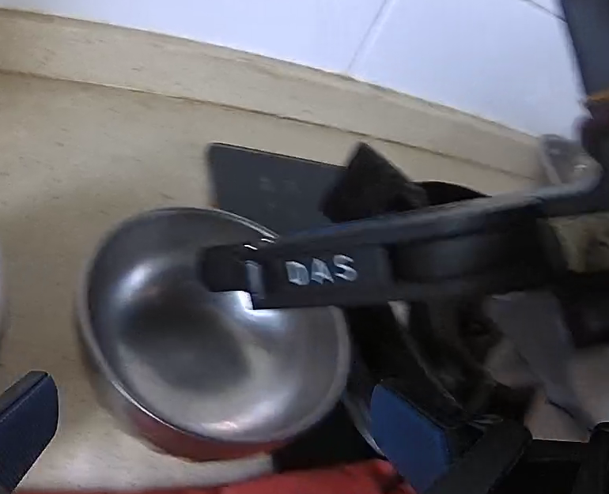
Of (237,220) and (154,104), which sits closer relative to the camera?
(237,220)

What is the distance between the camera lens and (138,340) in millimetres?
240

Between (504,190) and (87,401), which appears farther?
(504,190)

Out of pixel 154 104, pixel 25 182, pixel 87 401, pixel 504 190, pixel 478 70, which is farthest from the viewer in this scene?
pixel 504 190

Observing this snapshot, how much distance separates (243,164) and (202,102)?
0.251 feet

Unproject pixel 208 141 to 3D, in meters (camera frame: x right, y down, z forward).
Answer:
(-0.067, -0.075, 0.410)

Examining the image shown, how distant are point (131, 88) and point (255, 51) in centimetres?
9.9

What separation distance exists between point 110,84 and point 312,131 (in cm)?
16.7

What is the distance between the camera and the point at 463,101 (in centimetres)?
53.5

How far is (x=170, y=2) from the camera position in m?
0.39

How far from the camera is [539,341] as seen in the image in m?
0.17

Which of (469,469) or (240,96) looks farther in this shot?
(240,96)

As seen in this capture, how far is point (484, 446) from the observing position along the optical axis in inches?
3.59

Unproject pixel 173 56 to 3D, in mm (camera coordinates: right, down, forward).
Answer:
(-92, -138, 406)

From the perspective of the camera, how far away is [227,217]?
0.889 ft

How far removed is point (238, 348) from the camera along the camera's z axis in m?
0.26

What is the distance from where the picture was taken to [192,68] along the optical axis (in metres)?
0.42

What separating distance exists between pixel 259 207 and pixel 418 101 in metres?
0.22

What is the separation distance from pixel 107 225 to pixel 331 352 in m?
0.15

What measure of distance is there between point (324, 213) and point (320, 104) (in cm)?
13.6

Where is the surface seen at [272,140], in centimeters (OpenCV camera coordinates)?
(-2.3, -8.1, 44.6)

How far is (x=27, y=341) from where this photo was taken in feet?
0.81

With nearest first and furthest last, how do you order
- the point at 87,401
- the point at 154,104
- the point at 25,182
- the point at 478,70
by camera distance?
1. the point at 87,401
2. the point at 25,182
3. the point at 154,104
4. the point at 478,70
